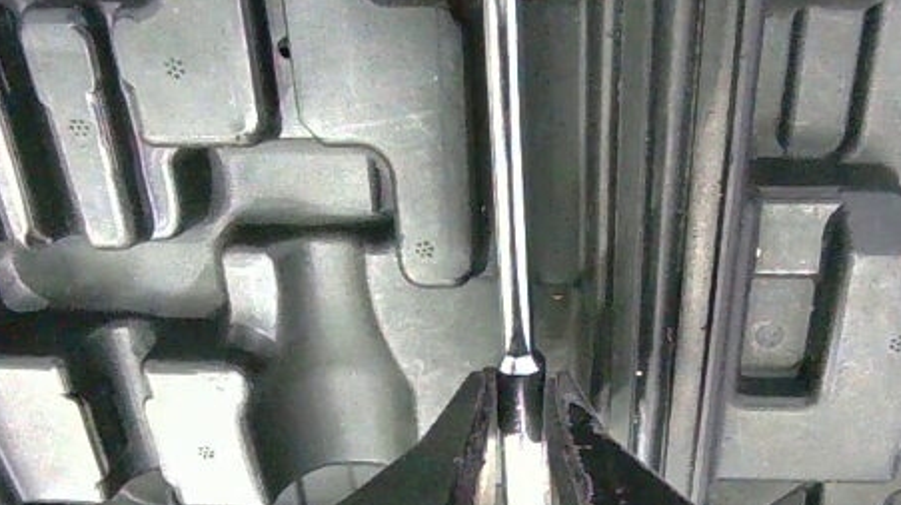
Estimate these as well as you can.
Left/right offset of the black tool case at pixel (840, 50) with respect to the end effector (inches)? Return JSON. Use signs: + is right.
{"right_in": 2.3}
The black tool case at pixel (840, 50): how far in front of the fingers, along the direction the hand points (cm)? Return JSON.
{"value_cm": 4.2}
